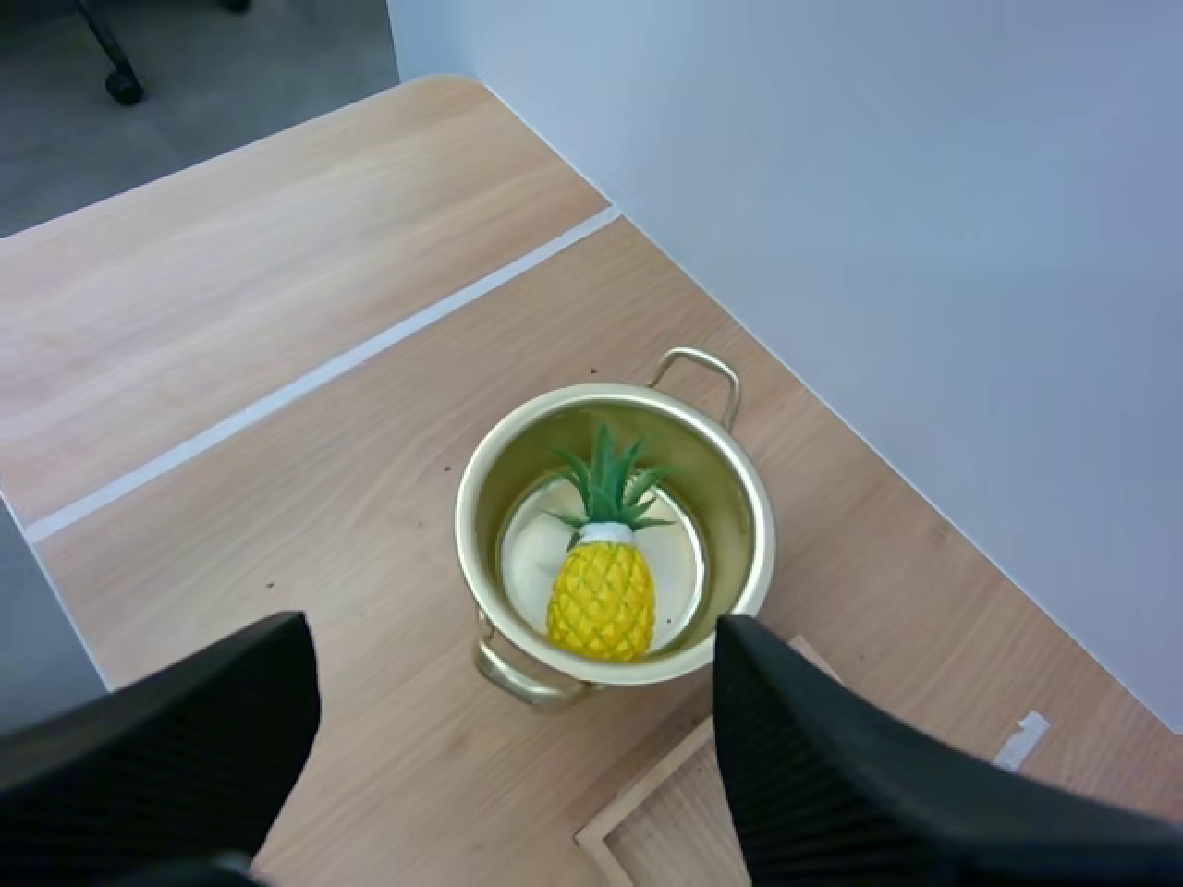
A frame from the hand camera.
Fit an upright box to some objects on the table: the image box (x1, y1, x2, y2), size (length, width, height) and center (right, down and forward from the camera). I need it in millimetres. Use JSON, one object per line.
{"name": "gold metal pot", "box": [455, 347, 774, 708], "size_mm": [163, 162, 91], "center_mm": [10, 51, 389]}

